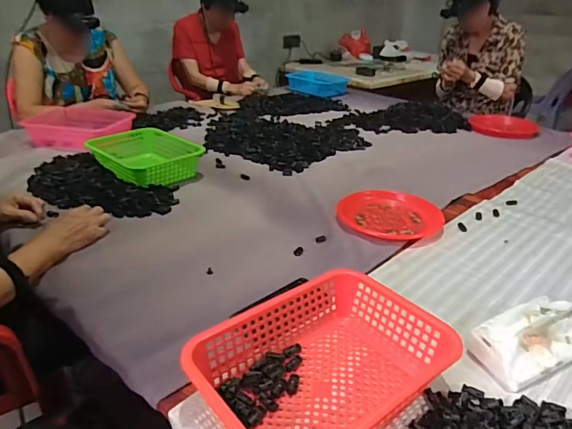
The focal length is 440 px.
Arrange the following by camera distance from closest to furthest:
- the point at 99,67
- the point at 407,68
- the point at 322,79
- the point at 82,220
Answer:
the point at 82,220 → the point at 99,67 → the point at 322,79 → the point at 407,68

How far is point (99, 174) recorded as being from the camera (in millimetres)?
1063

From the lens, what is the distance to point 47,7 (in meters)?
1.440

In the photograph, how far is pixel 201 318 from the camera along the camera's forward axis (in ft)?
2.244

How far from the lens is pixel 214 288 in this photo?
76.7 centimetres

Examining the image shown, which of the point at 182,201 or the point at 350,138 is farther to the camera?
the point at 350,138

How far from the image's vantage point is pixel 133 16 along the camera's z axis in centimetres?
224.4

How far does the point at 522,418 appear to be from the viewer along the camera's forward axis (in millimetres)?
502

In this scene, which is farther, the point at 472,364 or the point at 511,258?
the point at 511,258

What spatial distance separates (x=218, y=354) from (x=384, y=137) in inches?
44.02

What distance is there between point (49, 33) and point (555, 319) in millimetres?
1637

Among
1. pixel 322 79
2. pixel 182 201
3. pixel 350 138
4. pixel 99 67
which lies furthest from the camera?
pixel 322 79

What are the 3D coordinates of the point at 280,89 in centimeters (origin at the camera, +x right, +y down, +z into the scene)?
(-2.7, -56.6, 200.7)

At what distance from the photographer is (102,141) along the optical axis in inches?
46.39

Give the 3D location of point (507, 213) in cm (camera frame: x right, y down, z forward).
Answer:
(50.3, -0.3, 100.8)

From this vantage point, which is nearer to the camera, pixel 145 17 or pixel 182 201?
pixel 182 201

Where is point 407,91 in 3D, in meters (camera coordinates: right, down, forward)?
(0.649, -0.660, 2.371)

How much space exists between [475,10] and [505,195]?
931 millimetres

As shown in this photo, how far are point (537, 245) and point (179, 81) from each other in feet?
5.789

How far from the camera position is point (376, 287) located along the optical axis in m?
0.638

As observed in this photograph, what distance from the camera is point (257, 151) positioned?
1.259 metres

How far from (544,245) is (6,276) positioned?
986mm

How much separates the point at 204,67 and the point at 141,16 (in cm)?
52.4
